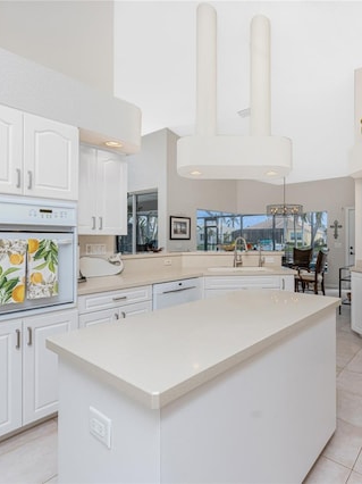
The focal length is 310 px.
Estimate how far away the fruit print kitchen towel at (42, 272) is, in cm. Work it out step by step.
Opposite edges: (43, 238), (41, 298)
Actual span ≈ 38.6 cm
Span in the image = √((43 − 41)² + (298 − 238)²) = 60 px
Distance from the camera = focal length × actual span ÷ span in the image = 310 × 38.6 ÷ 60 = 199.4 cm
